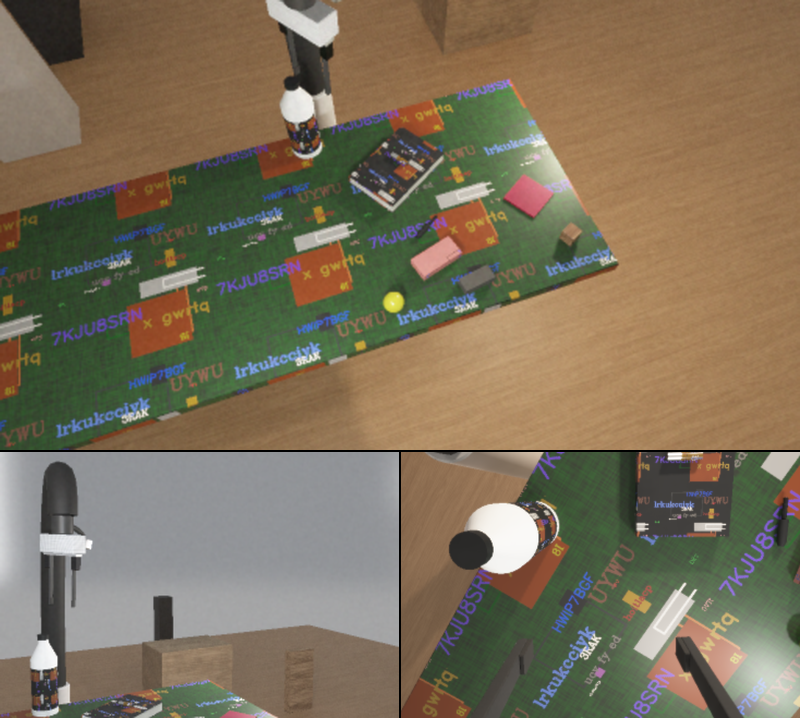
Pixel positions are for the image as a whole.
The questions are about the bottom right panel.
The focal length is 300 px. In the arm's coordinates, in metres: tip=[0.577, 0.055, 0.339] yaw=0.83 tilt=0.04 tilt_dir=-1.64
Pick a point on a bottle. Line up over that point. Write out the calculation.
Bottle: at (504, 536)
Spot straight below the gripper: (608, 546)
Gap right in the picture: about -0.090 m
Gap up in the picture: about 0.039 m
Picture right, in the arm's axes = (cos(yaw), sin(yaw)) = (cos(0.83), sin(0.83)) = (0.675, 0.738)
Picture up, in the arm's axes = (-sin(yaw), cos(yaw)) = (-0.738, 0.675)
Move = gap right * picture right + gap up * picture up = -0.090 * (0.675, 0.738) + 0.039 * (-0.738, 0.675) = (-0.090, -0.040) m
New position = tip + move = (0.577, 0.055) + (-0.090, -0.040) = (0.487, 0.015) m
Distance to move = sqrt((-0.090)^2 + (-0.040)^2) = 0.098 m
Lined up before the move (within 0.02 m)? 0.098 >= 0.02, so no
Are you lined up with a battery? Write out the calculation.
Battery: at (685, 455)
Spot straight below the gripper: (608, 546)
Gap right in the picture: about 0.097 m
Gap up in the picture: about 0.121 m
Picture right, in the arm's axes = (cos(yaw), sin(yaw)) = (cos(0.83), sin(0.83)) = (0.675, 0.738)
Picture up, in the arm's axes = (-sin(yaw), cos(yaw)) = (-0.738, 0.675)
Move = gap right * picture right + gap up * picture up = 0.097 * (0.675, 0.738) + 0.121 * (-0.738, 0.675) = (-0.024, 0.153) m
New position = tip + move = (0.577, 0.055) + (-0.024, 0.153) = (0.553, 0.208) m
Distance to move = sqrt((-0.024)^2 + 0.153^2) = 0.155 m
Lined up (within 0.02 m)? 0.155 >= 0.02, so no
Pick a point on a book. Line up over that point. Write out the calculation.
Book: at (691, 483)
Spot straight below the gripper: (608, 546)
Gap right in the picture: about 0.109 m
Gap up in the picture: about 0.087 m
Picture right, in the arm's axes = (cos(yaw), sin(yaw)) = (cos(0.83), sin(0.83)) = (0.675, 0.738)
Picture up, in the arm's axes = (-sin(yaw), cos(yaw)) = (-0.738, 0.675)
Move = gap right * picture right + gap up * picture up = 0.109 * (0.675, 0.738) + 0.087 * (-0.738, 0.675) = (0.009, 0.139) m
New position = tip + move = (0.577, 0.055) + (0.009, 0.139) = (0.586, 0.194) m
Distance to move = sqrt(0.009^2 + 0.139^2) = 0.139 m
Lined up before the move (within 0.02 m)? 0.139 >= 0.02, so no
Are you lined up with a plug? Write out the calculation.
Plug: at (782, 525)
Spot straight below the gripper: (608, 546)
Gap right in the picture: about 0.239 m
Gap up in the picture: about 0.029 m
Picture right, in the arm's axes = (cos(yaw), sin(yaw)) = (cos(0.83), sin(0.83)) = (0.675, 0.738)
Picture up, in the arm's axes = (-sin(yaw), cos(yaw)) = (-0.738, 0.675)
Move = gap right * picture right + gap up * picture up = 0.239 * (0.675, 0.738) + 0.029 * (-0.738, 0.675) = (0.140, 0.196) m
New position = tip + move = (0.577, 0.055) + (0.140, 0.196) = (0.717, 0.251) m
Distance to move = sqrt(0.140^2 + 0.196^2) = 0.241 m
Lined up (within 0.02 m)? 0.241 >= 0.02, so no
